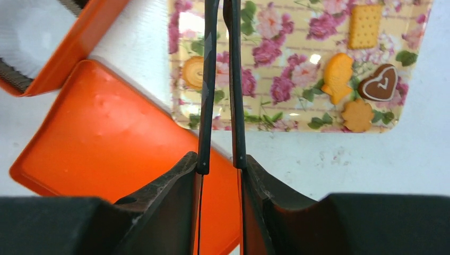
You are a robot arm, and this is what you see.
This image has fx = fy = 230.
The estimated length of the orange-yellow cookie at pixel (338, 73) is 2.5 inches.
Edge to edge, the orange-yellow cookie at pixel (338, 73) spans 1.3 inches.
The distance between the camera and the brown heart at pixel (377, 86) comes out to 11.3 inches.
The distance from the camera to the flowery tray at pixel (294, 31) is 10.7 inches.
